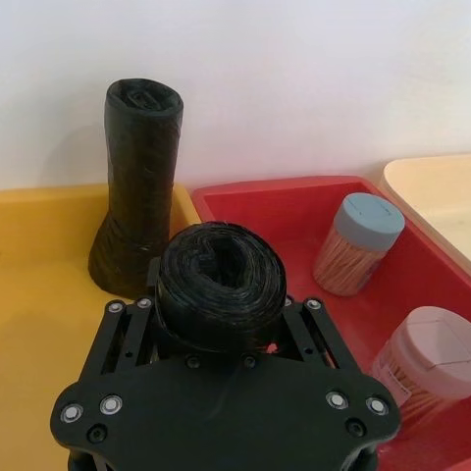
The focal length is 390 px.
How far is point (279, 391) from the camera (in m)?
0.11
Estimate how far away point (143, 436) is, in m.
0.10
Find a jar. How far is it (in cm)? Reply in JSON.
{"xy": [369, 223], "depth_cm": 31.1}
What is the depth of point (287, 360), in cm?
11.8
